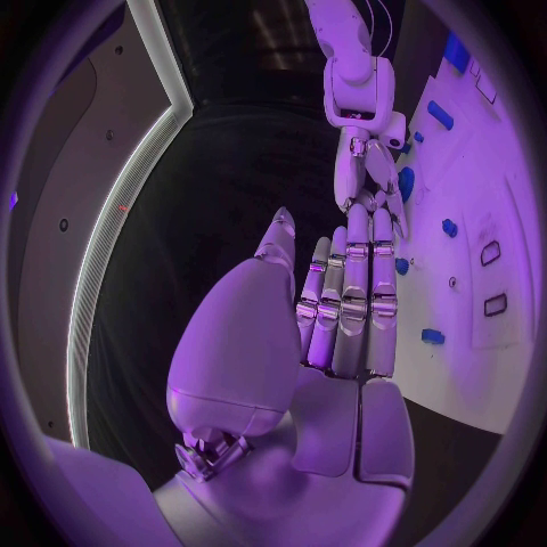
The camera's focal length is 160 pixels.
Along the camera's viewing axis, the point at <241, 155> is 76.6 cm out.
Relative to the camera, the point at <202, 248> sits at a depth of 67.0 cm.
From the lens, the point at <189, 165> is about 81.0 cm away.
The point at <154, 239> has a depth from the camera of 72.3 cm.
Between the point at <195, 190> and the point at <260, 105>, the one closer to the camera is the point at <195, 190>.
From where the picture was taken, the point at <176, 195> is about 76.9 cm away.
